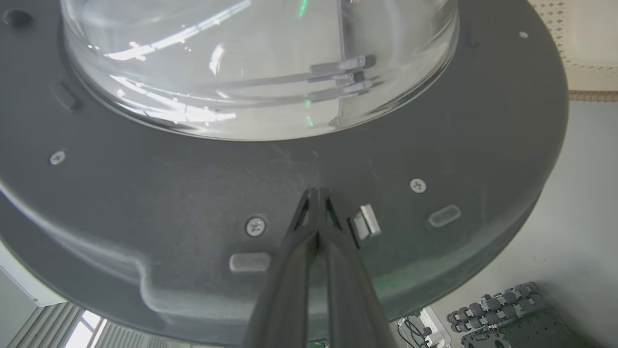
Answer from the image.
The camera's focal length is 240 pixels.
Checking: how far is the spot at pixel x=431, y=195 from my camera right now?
Roughly 5.1 in.
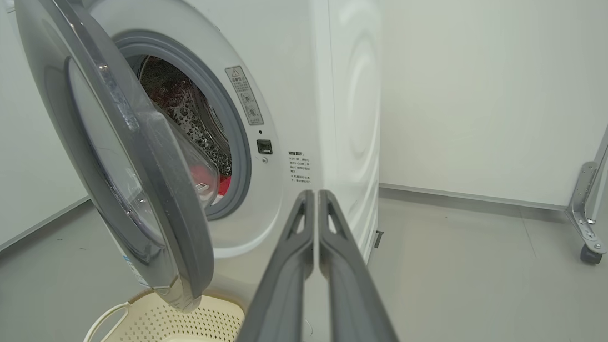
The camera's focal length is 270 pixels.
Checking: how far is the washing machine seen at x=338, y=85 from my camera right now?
Roughly 14.3 in.
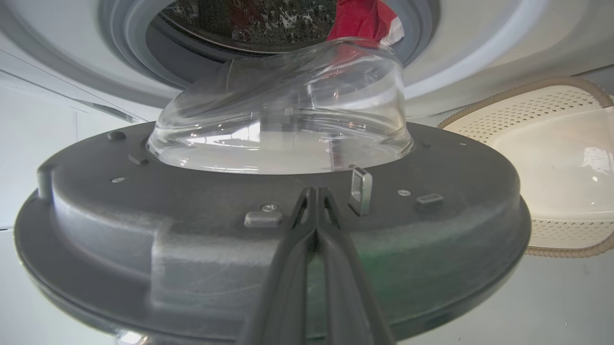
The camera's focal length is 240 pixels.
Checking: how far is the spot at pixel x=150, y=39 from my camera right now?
Roughly 9.5 in.
